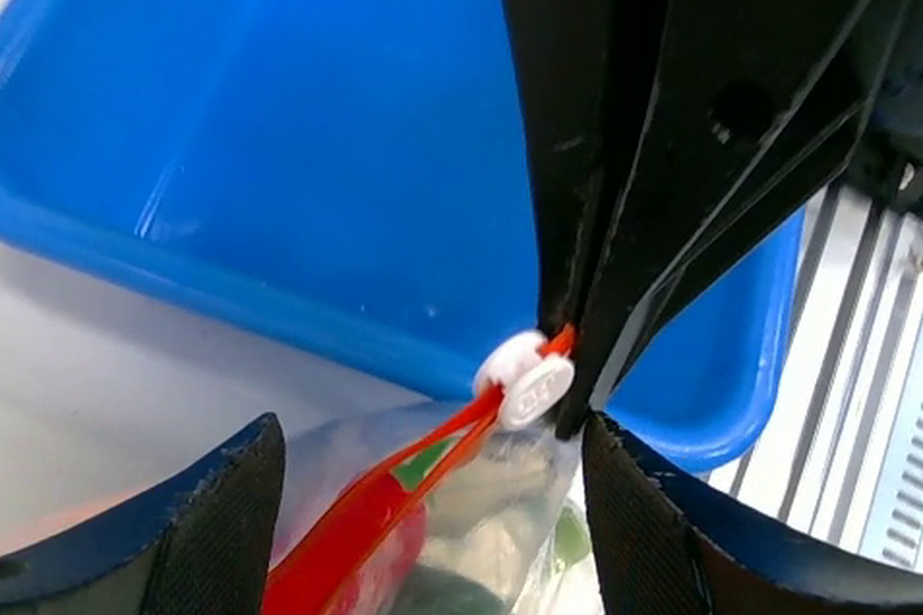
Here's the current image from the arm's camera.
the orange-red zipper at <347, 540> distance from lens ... 15.3 centimetres
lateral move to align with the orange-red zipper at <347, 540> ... 1.7 centimetres to the left
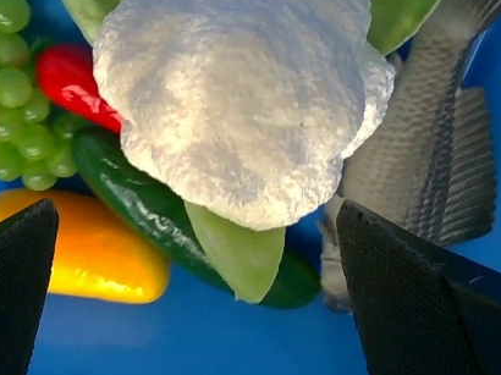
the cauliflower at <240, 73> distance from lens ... 15.5 centimetres
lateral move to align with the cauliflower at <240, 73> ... 1.3 centimetres to the right
